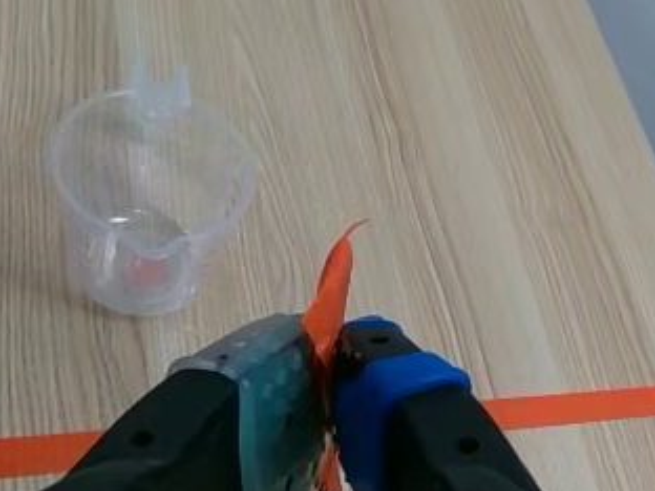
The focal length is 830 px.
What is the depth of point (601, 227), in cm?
59.5
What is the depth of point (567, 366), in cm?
52.5
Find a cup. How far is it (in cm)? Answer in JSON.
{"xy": [152, 171], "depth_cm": 48.4}
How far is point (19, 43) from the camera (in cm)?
49.9
